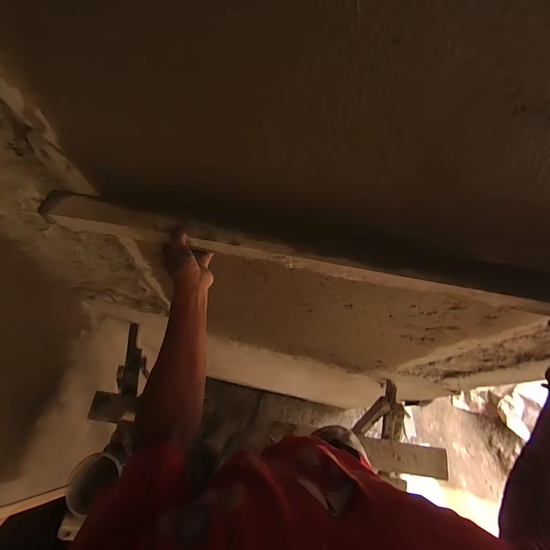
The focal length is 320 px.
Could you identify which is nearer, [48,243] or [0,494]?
[48,243]

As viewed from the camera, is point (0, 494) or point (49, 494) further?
point (49, 494)

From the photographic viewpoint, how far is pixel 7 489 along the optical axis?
1358 mm

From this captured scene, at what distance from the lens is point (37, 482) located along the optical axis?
4.800 ft

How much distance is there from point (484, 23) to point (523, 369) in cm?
104.6

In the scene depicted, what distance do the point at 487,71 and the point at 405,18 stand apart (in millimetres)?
88

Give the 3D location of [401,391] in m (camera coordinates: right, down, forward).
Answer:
(0.769, 0.709, 1.934)

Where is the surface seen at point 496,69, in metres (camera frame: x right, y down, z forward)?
(0.188, -0.175, 0.269)

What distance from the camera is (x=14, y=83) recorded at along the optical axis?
1.327ft

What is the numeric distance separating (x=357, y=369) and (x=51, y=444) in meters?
1.504

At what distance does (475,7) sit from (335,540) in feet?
1.318

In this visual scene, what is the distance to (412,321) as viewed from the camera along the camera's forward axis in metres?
0.804

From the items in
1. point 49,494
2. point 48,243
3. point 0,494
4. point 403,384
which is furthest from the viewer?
point 403,384

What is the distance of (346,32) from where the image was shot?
0.270 meters

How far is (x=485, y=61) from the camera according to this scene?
266 mm

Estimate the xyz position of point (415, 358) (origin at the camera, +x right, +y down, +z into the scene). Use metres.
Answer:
(0.506, 0.300, 1.139)

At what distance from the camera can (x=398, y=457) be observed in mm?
1345

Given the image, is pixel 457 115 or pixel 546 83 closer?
pixel 546 83

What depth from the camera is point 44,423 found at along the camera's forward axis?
4.977ft

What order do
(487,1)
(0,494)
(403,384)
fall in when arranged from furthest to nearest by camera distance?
(403,384) > (0,494) > (487,1)

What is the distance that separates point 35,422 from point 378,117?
6.237 ft

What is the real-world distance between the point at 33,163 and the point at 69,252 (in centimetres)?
43.8

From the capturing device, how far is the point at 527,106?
289 mm
